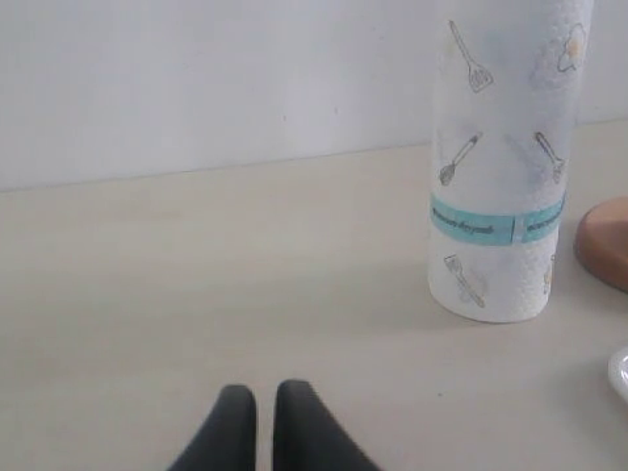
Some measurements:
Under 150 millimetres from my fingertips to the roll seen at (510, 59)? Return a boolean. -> False
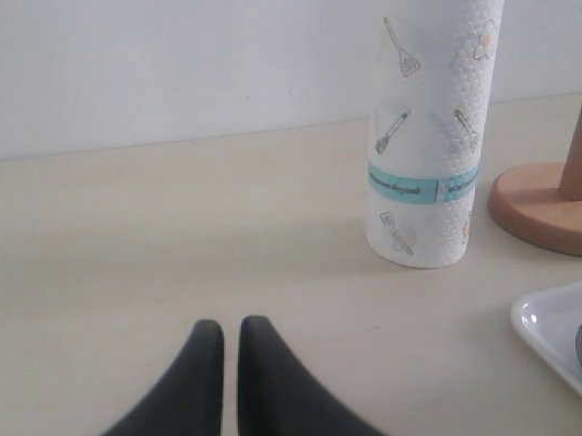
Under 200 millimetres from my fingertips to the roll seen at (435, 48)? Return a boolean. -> False
